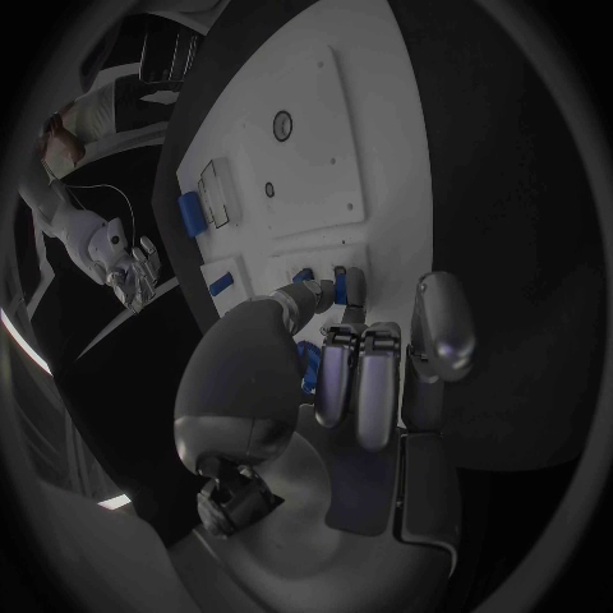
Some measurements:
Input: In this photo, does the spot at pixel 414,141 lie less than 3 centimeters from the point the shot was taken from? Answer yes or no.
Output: No
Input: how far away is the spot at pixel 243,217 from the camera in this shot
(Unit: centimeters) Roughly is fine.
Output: 20 centimeters
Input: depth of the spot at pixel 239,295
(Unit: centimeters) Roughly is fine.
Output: 26 centimeters
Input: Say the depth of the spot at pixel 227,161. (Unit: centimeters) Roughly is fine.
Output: 18 centimeters
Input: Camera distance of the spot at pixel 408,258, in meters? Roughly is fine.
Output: 0.12 meters
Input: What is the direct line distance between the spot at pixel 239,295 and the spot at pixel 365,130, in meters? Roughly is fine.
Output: 0.24 meters
